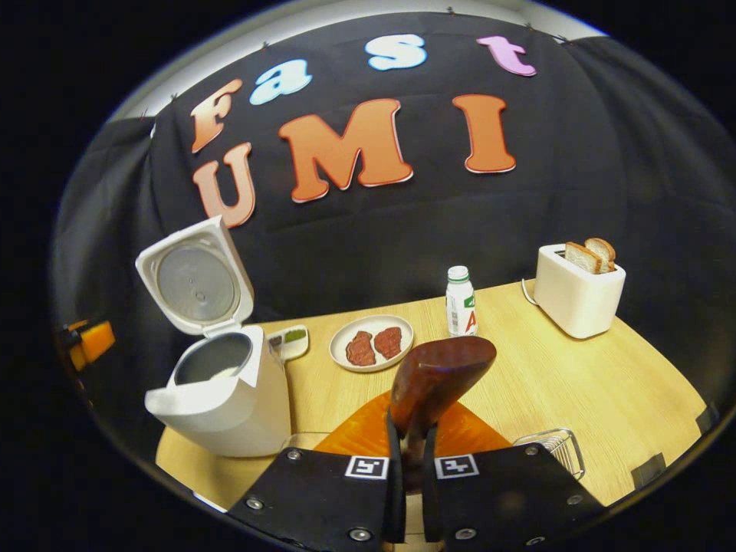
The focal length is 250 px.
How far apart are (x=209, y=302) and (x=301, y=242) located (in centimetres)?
37.5

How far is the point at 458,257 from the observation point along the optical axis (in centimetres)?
68.9

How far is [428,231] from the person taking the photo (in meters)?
0.670

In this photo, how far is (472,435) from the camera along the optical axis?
79mm

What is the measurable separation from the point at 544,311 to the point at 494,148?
1.716 ft

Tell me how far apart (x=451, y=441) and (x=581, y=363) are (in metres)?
0.432

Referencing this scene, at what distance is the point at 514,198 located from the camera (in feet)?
1.911

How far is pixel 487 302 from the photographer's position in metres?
0.612

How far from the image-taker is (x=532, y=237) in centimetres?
61.9

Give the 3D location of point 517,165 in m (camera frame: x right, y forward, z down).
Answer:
(0.409, 0.537, -0.368)

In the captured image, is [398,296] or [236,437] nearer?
[236,437]

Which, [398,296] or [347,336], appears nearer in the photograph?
[347,336]

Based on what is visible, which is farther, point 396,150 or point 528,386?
point 396,150

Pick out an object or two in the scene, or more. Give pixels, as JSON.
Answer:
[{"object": "wooden spoon", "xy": [437, 380]}, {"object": "wire holder", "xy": [556, 448]}]

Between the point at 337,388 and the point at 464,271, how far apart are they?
362 millimetres

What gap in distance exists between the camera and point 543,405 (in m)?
0.261

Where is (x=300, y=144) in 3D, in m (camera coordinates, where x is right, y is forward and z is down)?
(-0.214, 0.602, -0.428)

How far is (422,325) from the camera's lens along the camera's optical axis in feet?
1.959
